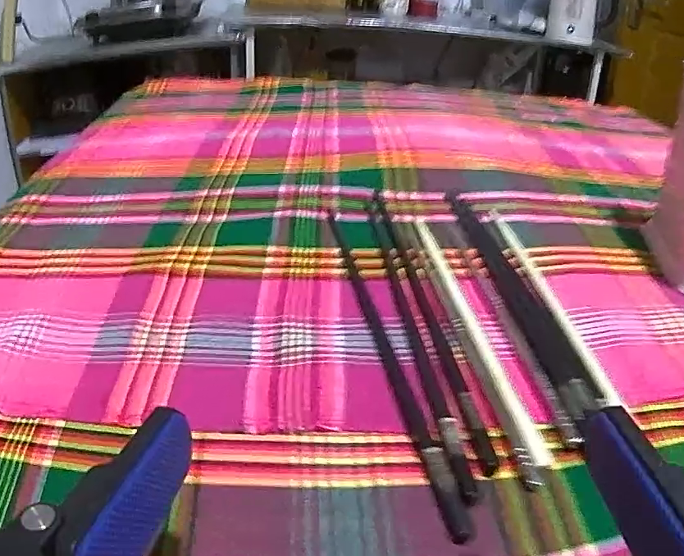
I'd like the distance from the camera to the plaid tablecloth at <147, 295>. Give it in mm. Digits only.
260
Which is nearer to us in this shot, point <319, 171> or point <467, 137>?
point <319, 171>
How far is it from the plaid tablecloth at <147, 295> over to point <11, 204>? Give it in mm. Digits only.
195
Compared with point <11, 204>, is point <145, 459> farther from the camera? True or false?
false
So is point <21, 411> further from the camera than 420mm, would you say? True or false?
false
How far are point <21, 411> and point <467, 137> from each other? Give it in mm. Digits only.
416
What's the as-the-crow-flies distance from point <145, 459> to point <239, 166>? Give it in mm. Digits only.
336
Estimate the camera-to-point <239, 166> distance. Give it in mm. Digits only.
398
